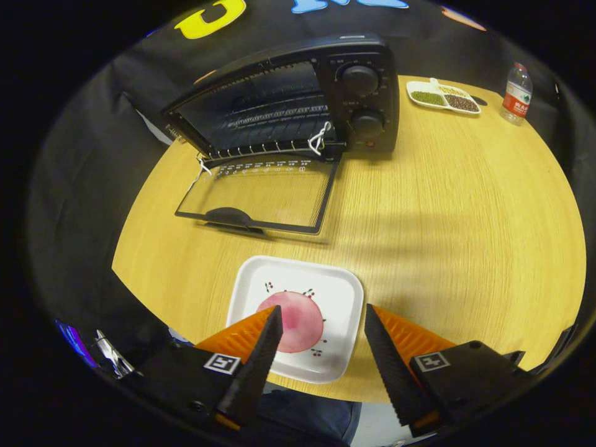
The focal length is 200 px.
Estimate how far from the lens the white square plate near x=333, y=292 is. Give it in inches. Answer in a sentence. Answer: I'd estimate 7.7in.
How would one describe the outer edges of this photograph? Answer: Dark, with heavy vignetting
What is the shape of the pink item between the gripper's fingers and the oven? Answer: Round
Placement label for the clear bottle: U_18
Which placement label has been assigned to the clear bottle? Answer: The clear bottle has been assigned the label U_18.
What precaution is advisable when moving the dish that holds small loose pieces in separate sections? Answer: Keep it level to avoid spilling
